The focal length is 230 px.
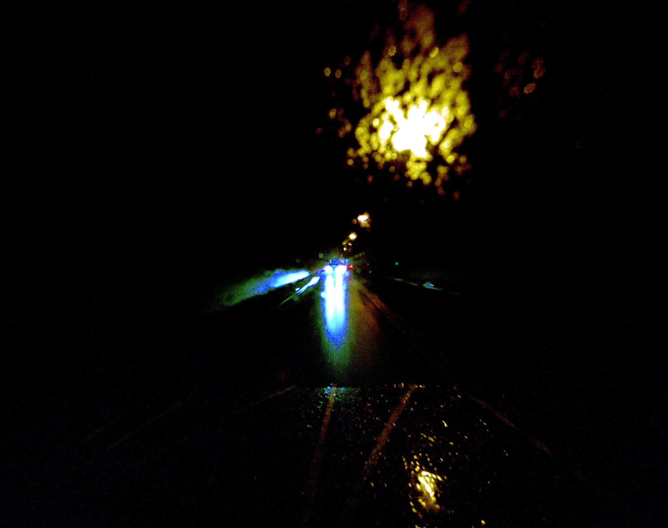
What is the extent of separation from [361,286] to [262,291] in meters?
7.89

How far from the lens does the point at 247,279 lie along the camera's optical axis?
9.48 metres

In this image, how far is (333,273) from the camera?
34542 mm

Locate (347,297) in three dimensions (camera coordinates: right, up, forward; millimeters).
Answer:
(567, -1516, 11483)

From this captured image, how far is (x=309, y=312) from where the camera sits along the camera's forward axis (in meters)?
8.30

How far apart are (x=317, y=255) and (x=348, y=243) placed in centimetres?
680

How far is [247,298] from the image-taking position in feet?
30.0

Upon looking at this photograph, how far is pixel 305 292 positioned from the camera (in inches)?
556

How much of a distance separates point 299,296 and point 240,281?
4060 millimetres

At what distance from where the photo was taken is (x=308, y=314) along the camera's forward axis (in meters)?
7.90

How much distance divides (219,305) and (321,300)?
16.4ft

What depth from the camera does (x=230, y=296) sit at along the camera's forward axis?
25.7 feet

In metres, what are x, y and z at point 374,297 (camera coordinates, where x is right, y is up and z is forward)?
(1.84, -1.48, 11.10)

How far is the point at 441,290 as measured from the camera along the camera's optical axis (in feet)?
39.8

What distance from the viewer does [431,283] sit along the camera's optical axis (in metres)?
15.4

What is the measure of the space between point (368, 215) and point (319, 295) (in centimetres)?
724

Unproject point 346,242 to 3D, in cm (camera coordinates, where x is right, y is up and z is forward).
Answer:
(169, 381, 3663)
